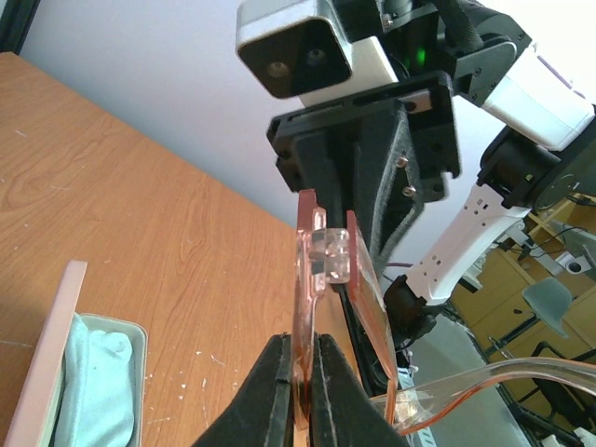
am i right that the surface at 442,300 is further from camera than the surface at 523,279 No
am i right that the surface at 400,94 is further from camera than the surface at 262,226 No
am i right that the surface at 456,231 is further from camera than the surface at 276,68 Yes
